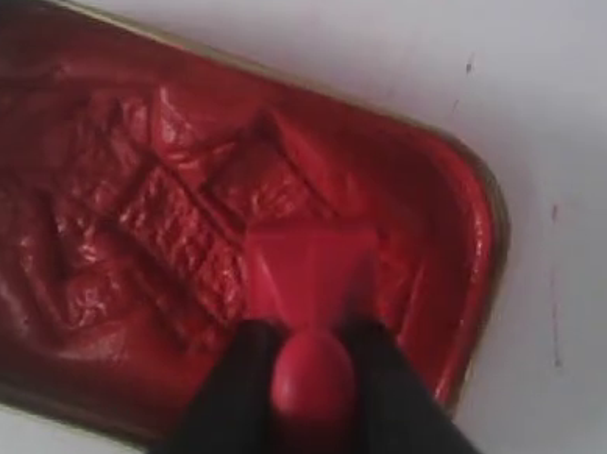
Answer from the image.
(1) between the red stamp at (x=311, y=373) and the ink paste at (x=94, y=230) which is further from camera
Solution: The ink paste
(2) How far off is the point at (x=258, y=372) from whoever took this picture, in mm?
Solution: 109 millimetres
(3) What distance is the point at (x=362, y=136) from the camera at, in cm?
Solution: 17.1 centimetres
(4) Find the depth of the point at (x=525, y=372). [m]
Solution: 0.183 metres
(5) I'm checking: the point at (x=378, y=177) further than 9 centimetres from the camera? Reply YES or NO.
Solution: YES
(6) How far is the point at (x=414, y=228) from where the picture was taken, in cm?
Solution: 17.1 centimetres
